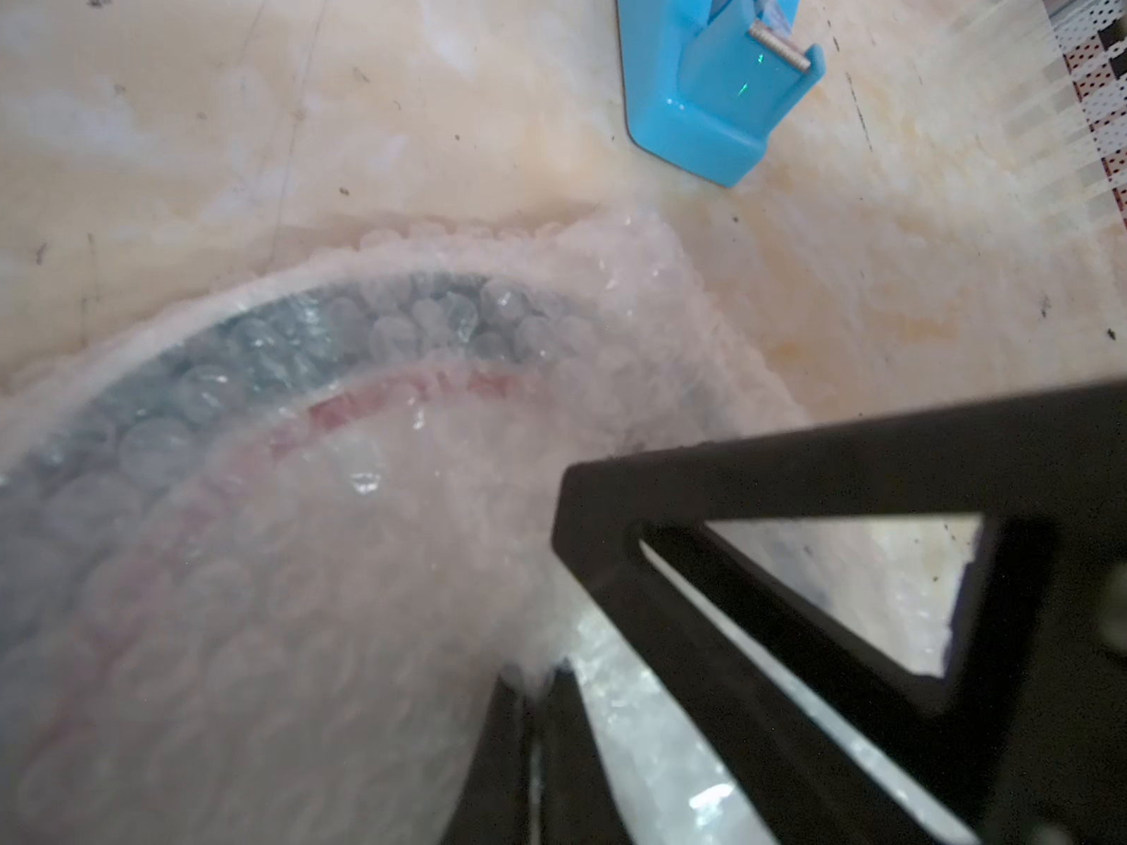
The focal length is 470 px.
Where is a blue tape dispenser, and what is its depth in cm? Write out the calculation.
Position in the image: (720, 94)
Endpoints: (624, 93), (807, 93)
Span in pixels = 807 − 624 = 183 px
Actual span ≈ 5.7 cm
Depth = focal length × actual span ÷ span in pixels = 470 × 5.7 ÷ 183 = 14.6 cm
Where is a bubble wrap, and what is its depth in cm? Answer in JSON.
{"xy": [286, 622], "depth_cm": 8.6}
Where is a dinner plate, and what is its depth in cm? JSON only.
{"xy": [286, 344], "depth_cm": 9.2}
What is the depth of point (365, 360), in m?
0.099
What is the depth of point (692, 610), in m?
0.074
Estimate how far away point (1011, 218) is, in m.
0.291
